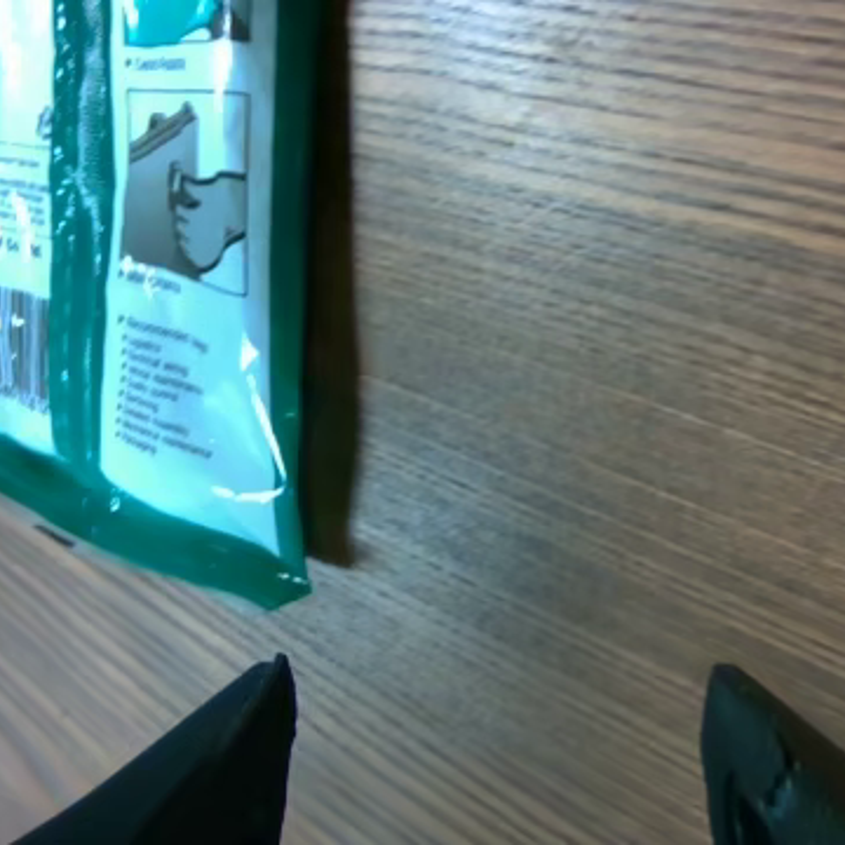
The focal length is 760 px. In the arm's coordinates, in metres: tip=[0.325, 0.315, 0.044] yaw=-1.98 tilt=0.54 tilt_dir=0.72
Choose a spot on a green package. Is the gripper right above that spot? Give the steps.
Green package: pixel (120, 109)
Spot straight below the gripper: (637, 554)
Gap right in the picture ~ -0.121 m
Gap up in the picture ~ 0.087 m
Picture right, in the arm's axes = (cos(yaw), sin(yaw)) = (cos(-1.98), sin(-1.98)) = (-0.398, -0.917)
Picture up, in the arm's axes = (-sin(yaw), cos(yaw)) = (0.917, -0.398)
Move = gap right * picture right + gap up * picture up = -0.121 * (-0.398, -0.917) + 0.087 * (0.917, -0.398) = (0.128, 0.076) m
New position = tip + move = (0.325, 0.315) + (0.128, 0.076) = (0.453, 0.391) m
Length of the move = sqrt(0.128**2 + 0.076**2) = 0.149 m
Lined up (within 0.02 m)? 0.149 >= 0.02, so no
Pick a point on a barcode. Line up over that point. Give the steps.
Barcode: pixel (5, 313)
Spot straight below the gripper: (637, 554)
Gap right in the picture ~ -0.173 m
Gap up in the picture ~ 0.039 m
Picture right, in the arm's axes = (cos(yaw), sin(yaw)) = (cos(-1.98), sin(-1.98)) = (-0.398, -0.917)
Picture up, in the arm's axes = (-sin(yaw), cos(yaw)) = (0.917, -0.398)
Move = gap right * picture right + gap up * picture up = -0.173 * (-0.398, -0.917) + 0.039 * (0.917, -0.398) = (0.105, 0.143) m
New position = tip + move = (0.325, 0.315) + (0.105, 0.143) = (0.430, 0.458) m
Length of the move = sqrt(0.105**2 + 0.143**2) = 0.177 m
Lined up before the move (within 0.02 m)? 0.177 >= 0.02, so no
